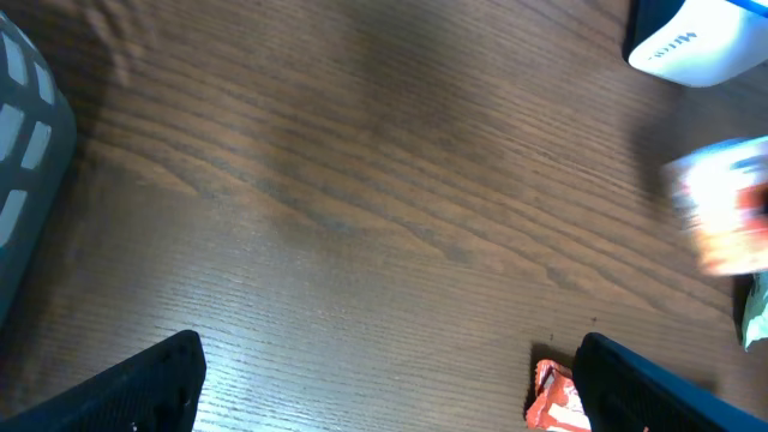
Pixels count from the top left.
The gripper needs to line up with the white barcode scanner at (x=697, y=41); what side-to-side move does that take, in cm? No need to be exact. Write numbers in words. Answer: right by twenty-two centimetres
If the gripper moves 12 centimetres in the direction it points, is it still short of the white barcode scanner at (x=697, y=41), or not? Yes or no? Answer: yes
